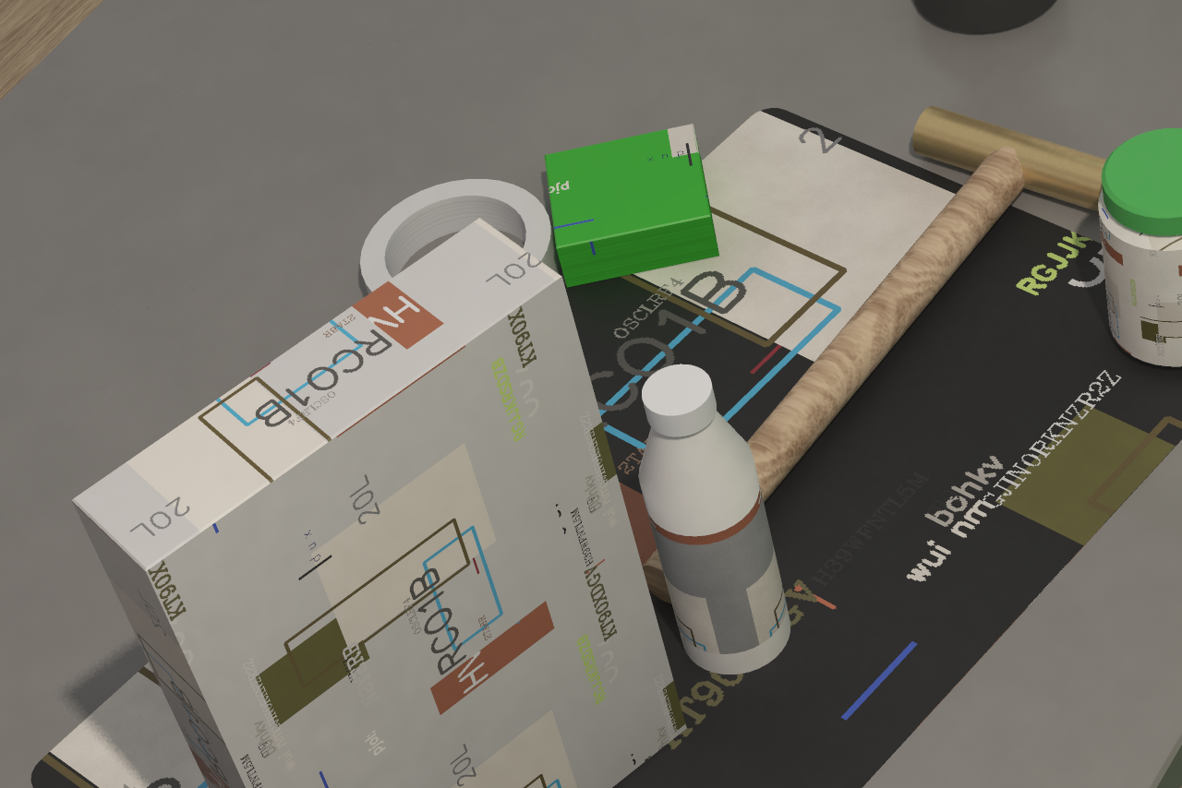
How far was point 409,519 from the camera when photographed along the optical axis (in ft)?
3.653

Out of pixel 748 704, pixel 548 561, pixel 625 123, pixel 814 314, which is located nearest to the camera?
pixel 548 561

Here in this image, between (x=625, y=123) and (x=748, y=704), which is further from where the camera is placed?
(x=625, y=123)

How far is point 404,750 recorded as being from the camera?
46.40 inches

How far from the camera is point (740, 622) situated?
129.2cm

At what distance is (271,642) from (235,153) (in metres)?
0.604

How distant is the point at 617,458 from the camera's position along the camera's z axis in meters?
1.425

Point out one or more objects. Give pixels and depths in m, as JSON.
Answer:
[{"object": "bottle", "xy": [710, 527], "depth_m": 1.246}]

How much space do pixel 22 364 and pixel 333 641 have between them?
0.498 meters

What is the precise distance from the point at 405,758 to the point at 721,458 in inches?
7.29

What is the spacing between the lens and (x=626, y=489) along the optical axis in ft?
4.624

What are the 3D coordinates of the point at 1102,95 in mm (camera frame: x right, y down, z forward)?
(271, -158, 1542)

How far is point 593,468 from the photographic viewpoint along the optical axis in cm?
116.9

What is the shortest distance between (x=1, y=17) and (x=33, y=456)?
1897mm

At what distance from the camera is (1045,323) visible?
4.701 feet

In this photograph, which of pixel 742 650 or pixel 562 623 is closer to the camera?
pixel 562 623

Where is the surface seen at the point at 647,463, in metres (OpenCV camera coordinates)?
(0.024, 0.030, 1.244)

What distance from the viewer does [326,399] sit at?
1079mm
